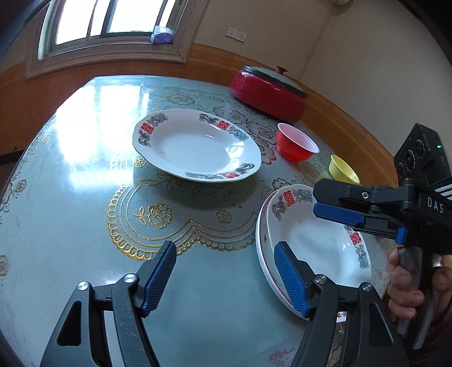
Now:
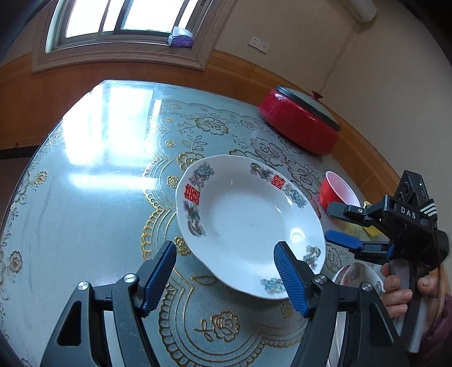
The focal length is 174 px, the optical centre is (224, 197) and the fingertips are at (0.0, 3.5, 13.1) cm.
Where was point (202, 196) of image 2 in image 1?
[155, 131]
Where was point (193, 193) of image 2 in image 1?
[148, 127]
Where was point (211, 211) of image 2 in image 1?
[161, 141]
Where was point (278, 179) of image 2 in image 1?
[223, 123]
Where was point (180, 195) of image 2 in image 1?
[137, 126]
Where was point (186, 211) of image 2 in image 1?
[139, 133]
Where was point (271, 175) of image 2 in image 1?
[217, 121]
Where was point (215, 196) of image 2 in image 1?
[168, 134]
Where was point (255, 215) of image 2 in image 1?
[200, 146]
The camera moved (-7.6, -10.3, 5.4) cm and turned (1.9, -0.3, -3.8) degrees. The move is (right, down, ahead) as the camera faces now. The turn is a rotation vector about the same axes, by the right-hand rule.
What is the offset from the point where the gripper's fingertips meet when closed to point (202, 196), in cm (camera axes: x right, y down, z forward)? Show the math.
Match in image 1: (155, 131)
Lens distortion: too large to triangulate
Estimated depth ~ 20.0 cm
Right of the camera = (x - centre x) * depth / focal length = (202 - 224) * 20.0 / 174 = -2.5 cm
Down from the camera = (y - centre y) * depth / focal length = (196 - 197) * 20.0 / 174 = -0.1 cm
From the fingertips = (right, down, depth) - fingertips = (-2.5, -0.1, 20.0) - (0.0, 3.5, 13.1) = (-2.5, -3.6, 6.9) cm
Is that point where the fingertips would close? no
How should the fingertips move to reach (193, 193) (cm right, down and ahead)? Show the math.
Match in image 1: (148, 127)
Lens distortion: too large to triangulate
Estimated depth ~ 18.9 cm
Right of the camera = (x - centre x) * depth / focal length = (193 - 224) * 18.9 / 174 = -3.4 cm
Down from the camera = (y - centre y) * depth / focal length = (193 - 197) * 18.9 / 174 = -0.4 cm
From the fingertips = (right, down, depth) - fingertips = (-3.4, -0.4, 18.9) - (0.0, 3.5, 13.1) = (-3.4, -3.9, 5.8) cm
Is that point where the fingertips would close? no
